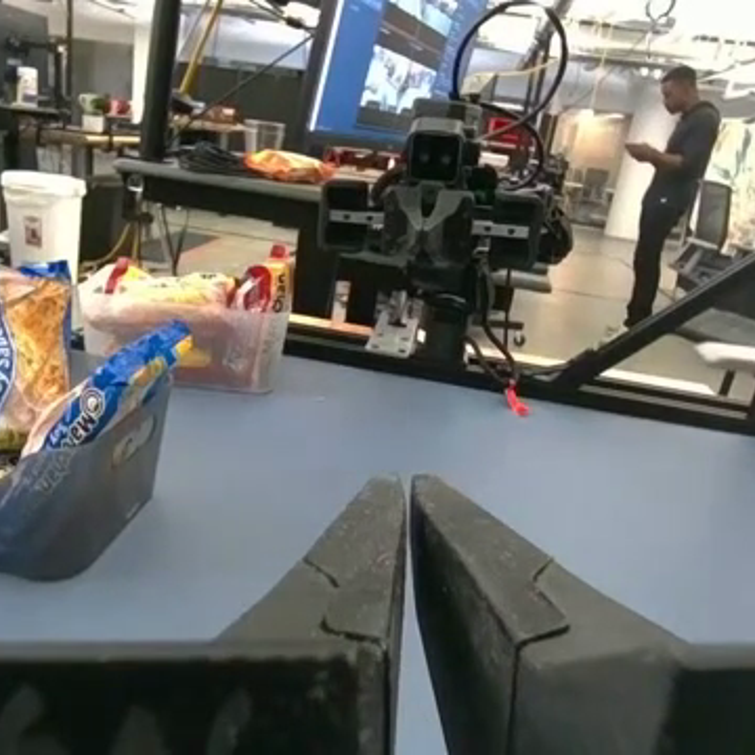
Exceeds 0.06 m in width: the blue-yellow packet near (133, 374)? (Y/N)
N.
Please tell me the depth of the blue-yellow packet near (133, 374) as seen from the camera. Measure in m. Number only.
0.349
